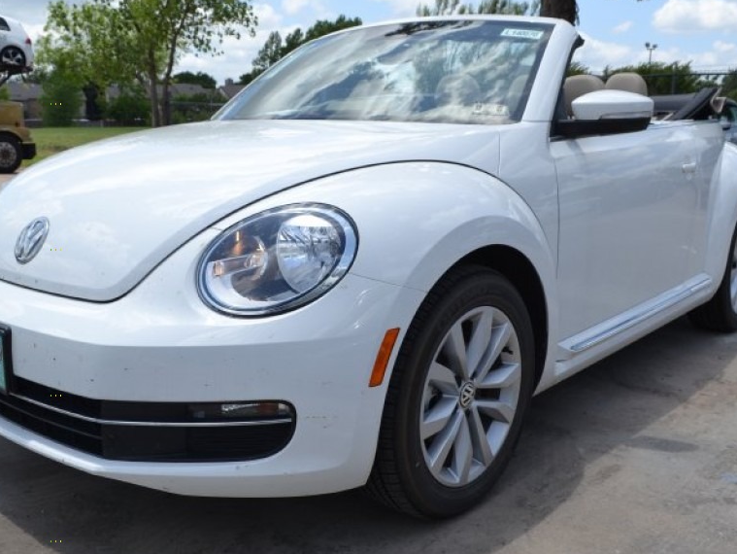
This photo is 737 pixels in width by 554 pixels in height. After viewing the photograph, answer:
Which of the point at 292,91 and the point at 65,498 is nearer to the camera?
the point at 65,498

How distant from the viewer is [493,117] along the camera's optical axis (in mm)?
2935

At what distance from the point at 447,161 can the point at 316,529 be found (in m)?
1.14

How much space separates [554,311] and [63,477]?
168cm

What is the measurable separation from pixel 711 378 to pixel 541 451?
131 cm

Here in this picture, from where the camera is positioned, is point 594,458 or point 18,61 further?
point 18,61

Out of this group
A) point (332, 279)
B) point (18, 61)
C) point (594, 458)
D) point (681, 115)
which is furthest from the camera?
point (18, 61)

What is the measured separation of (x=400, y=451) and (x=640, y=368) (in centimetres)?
219

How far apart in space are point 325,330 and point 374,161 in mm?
614

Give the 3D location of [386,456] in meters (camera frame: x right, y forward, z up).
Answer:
(0.05, 2.26, -0.47)

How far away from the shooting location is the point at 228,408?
2.08 metres

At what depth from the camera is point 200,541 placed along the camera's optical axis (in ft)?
7.93

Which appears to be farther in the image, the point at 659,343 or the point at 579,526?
the point at 659,343

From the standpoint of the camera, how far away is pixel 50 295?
7.47 feet

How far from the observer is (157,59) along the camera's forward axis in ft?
99.9

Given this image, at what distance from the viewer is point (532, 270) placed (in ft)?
8.98

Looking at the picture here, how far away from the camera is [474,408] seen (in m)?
2.53

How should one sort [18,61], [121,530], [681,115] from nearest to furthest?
[121,530] < [681,115] < [18,61]

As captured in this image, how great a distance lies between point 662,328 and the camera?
16.1 feet

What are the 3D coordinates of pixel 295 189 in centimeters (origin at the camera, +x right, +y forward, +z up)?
(-19, 229, 23)

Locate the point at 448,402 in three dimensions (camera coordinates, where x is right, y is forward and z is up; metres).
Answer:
(0.22, 2.44, -0.35)

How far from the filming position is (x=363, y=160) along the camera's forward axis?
2.44m

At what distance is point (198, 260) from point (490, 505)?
1200mm
